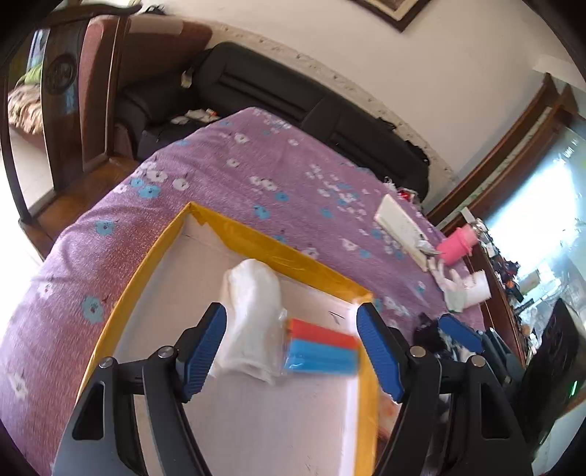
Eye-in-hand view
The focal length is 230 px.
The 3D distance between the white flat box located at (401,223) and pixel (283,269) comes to 44 centimetres.
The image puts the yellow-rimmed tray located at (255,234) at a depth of 22 centimetres.
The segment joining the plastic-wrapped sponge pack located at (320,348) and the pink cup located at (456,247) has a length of 60 centimetres.
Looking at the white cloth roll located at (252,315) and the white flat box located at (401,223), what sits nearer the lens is the white cloth roll.
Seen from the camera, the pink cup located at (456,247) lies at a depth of 56 centimetres.
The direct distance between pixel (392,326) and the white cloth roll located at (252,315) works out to 23 centimetres.
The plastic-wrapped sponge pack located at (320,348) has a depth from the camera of 20 centimetres.
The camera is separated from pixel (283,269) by 24 centimetres.
